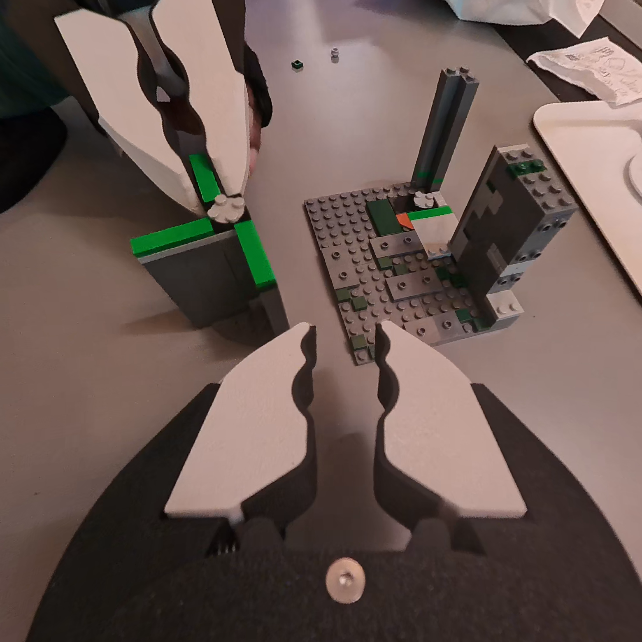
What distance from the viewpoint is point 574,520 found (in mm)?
54

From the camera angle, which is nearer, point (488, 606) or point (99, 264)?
point (488, 606)

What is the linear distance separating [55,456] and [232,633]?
0.172 metres

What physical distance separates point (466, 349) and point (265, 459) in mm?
151

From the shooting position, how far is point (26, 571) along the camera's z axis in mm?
142

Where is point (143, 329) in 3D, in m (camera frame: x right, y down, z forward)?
(-0.101, 0.007, 0.200)

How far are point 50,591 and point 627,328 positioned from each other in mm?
271

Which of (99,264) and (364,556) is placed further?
(99,264)

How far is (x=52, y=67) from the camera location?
0.518 feet

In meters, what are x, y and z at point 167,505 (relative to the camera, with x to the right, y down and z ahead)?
(-0.029, 0.036, 0.063)

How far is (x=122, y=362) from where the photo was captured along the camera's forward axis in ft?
0.623

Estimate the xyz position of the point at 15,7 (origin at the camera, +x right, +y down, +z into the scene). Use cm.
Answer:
(-12.3, -12.6, 15.8)

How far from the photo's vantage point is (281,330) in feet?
0.564

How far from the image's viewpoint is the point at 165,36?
0.520ft

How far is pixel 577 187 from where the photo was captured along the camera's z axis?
244 millimetres

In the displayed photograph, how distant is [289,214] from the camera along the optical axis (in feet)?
0.795

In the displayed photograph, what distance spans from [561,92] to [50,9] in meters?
0.378

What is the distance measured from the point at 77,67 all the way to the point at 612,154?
0.354m

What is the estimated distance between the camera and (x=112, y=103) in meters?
0.158
